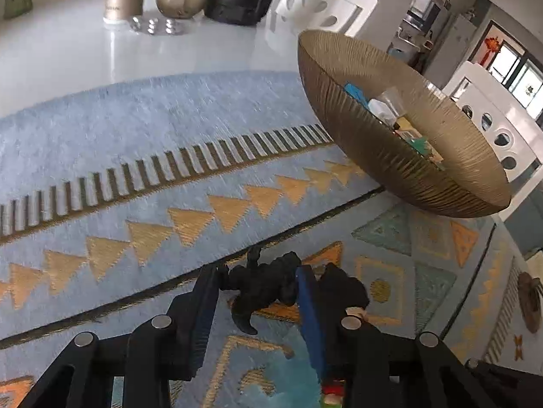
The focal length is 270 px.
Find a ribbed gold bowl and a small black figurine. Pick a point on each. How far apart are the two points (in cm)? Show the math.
Ribbed gold bowl: at (408, 171), depth ≈ 14.2 cm
Small black figurine: at (262, 287), depth ≈ 12.0 cm
Gap in the image plane ≈ 10.9 cm
Depth gap = 14.2 − 12.0 = 2.2 cm
Straight-line distance = √(gap in the image plane² + depth gap²) = √(10.9² + 2.2²) = 11.1 cm
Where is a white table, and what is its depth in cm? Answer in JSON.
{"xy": [64, 45], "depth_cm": 24.2}
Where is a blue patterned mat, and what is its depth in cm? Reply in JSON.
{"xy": [85, 183], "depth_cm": 14.2}
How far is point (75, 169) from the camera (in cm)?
14.5
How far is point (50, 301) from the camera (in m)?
0.097
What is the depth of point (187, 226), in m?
0.146
